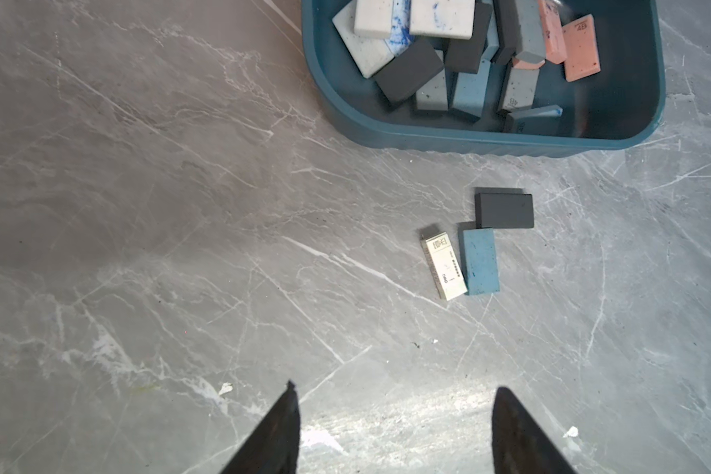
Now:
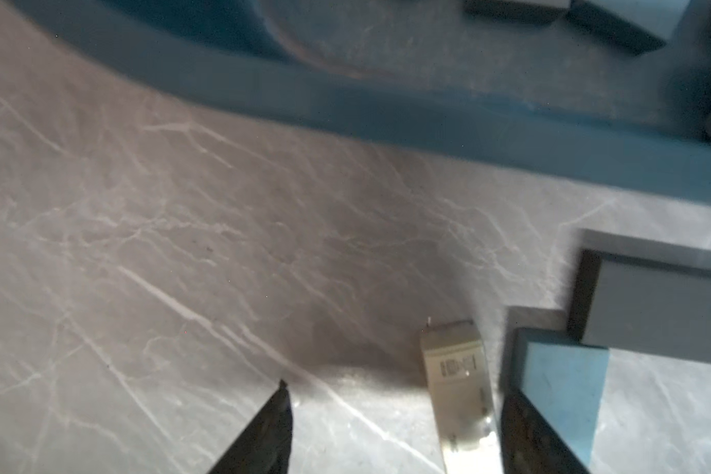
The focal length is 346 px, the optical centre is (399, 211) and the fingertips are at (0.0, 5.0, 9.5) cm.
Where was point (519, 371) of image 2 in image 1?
[463, 245]
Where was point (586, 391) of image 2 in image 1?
[488, 246]
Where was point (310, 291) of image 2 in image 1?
[371, 231]
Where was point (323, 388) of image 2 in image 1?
[383, 277]
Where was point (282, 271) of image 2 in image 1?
[358, 225]
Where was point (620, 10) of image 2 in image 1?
[464, 109]
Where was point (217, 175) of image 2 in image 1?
[325, 187]
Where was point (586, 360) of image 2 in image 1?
[485, 233]
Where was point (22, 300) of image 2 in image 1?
[232, 262]
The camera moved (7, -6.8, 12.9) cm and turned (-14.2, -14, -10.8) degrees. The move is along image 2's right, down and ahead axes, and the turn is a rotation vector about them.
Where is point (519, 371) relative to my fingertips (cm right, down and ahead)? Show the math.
Match in image 1: (463, 245)
Lens distortion: small
With the camera's turn undone = (463, 245) rotated by (14.2, 14, 10.8) degrees = (557, 179)
Shift in y = 179 - 371 = -192 px
Pixels from centre = 179 - 211 = -32 px
Depth = (focal length · move down - pixels from centre · move ahead) / shift = (346 · (-6.8) - (-32) · 12.9) / (-192) = (-2352.8 - (-412.8)) / (-192) = -1940 / (-192) = 10.1 cm
Right of the camera ≈ 3.5 cm
Down from the camera ≈ 4.4 cm
From the fingertips = (right, down, depth) - fingertips = (3.5, 4.4, 10.1) - (0.0, 5.0, 9.5) = (3.5, -0.6, 0.6) cm
Between the fingers? maybe
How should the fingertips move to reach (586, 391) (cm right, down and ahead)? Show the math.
Match in image 1: (488, 246)
Lens distortion: small
With the camera's turn undone = (488, 246) rotated by (14.2, 14, 10.8) degrees = (585, 185)
Shift in y = 185 - 391 = -206 px
Pixels from centre = 185 - 211 = -26 px
Depth = (focal length · move down - pixels from centre · move ahead) / shift = (346 · (-6.8) - (-26) · 12.9) / (-206) = (-2352.8 - (-335.4)) / (-206) = -2017.4 / (-206) = 9.8 cm
Right of the camera ≈ 5.3 cm
Down from the camera ≈ 4.8 cm
From the fingertips = (right, down, depth) - fingertips = (5.3, 4.8, 9.8) - (0.0, 5.0, 9.5) = (5.3, -0.2, 0.3) cm
Between the fingers? no
